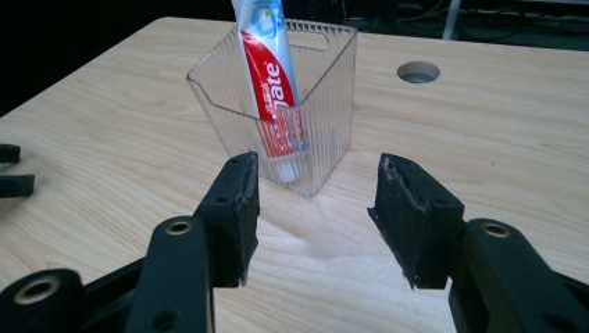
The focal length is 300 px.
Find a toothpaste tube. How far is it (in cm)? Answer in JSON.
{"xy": [282, 135], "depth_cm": 21.5}
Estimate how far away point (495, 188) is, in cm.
24.9
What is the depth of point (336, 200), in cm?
26.5
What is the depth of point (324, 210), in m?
0.26
